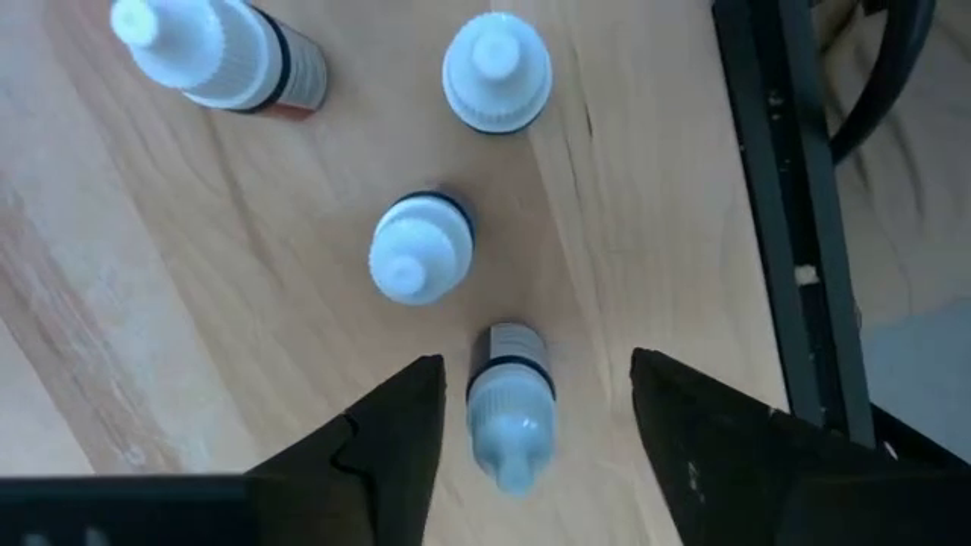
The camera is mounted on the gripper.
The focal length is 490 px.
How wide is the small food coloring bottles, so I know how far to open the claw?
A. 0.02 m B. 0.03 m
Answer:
A
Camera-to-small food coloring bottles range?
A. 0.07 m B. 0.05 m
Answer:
A
